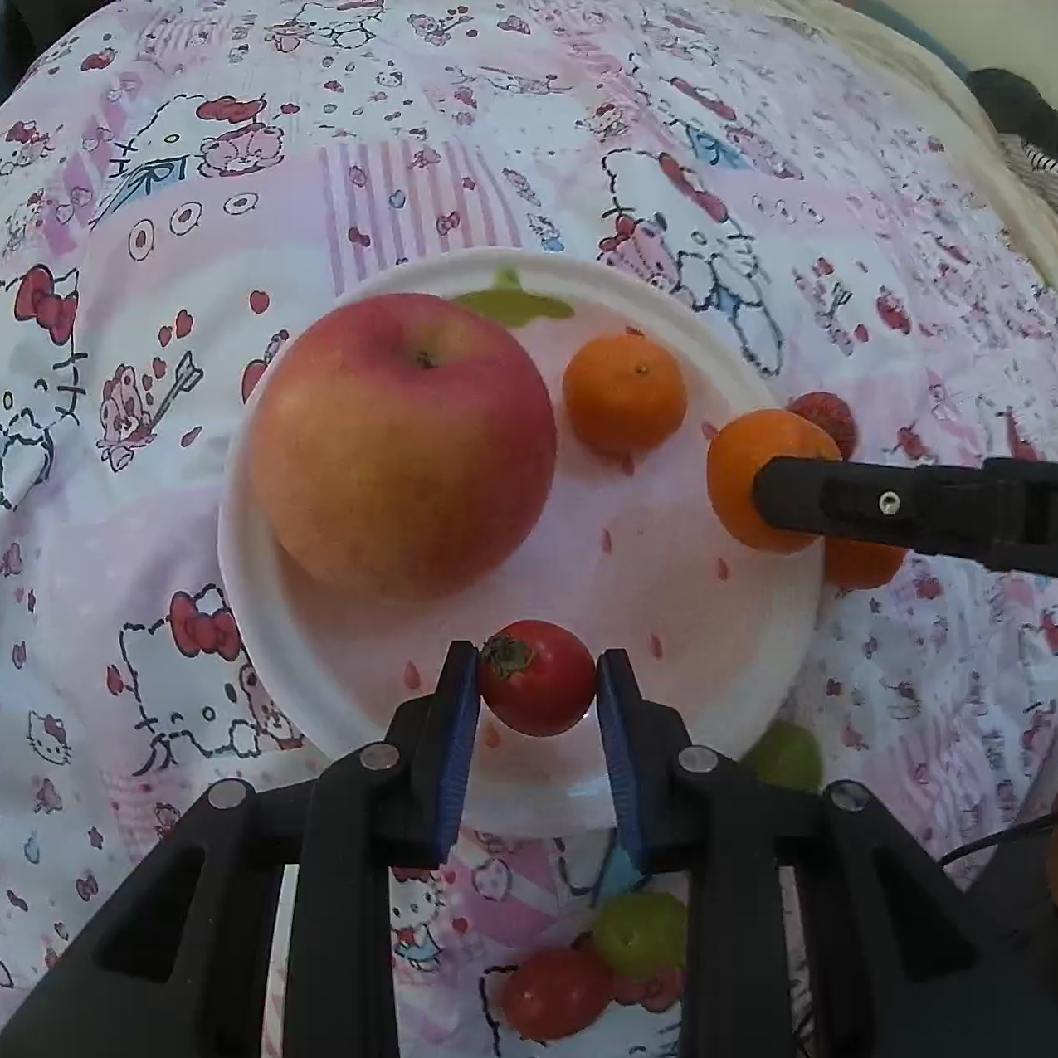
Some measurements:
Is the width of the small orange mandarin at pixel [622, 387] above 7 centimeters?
No.

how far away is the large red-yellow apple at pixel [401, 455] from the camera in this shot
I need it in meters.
0.096 meters.

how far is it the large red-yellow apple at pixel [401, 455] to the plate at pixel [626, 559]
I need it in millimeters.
103 millimeters.

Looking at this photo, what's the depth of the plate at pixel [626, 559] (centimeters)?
17.8 centimeters.

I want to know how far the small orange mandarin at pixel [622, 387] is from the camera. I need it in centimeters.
15.9 centimeters.

